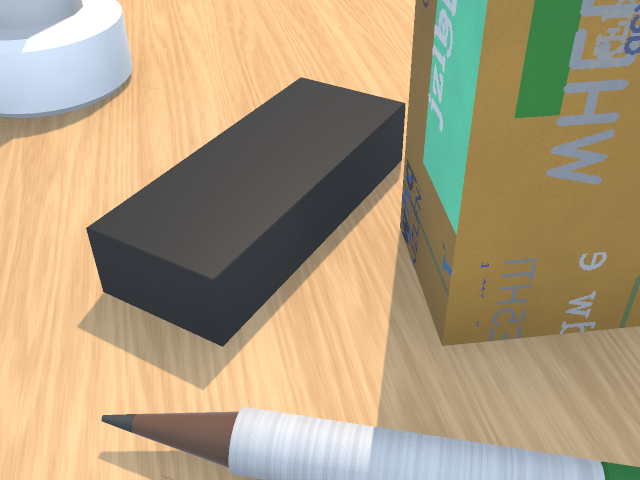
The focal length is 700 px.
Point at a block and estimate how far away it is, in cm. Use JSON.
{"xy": [247, 207], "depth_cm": 20.7}
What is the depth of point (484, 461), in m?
0.149
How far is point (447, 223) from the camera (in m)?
0.178
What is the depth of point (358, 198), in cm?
24.8
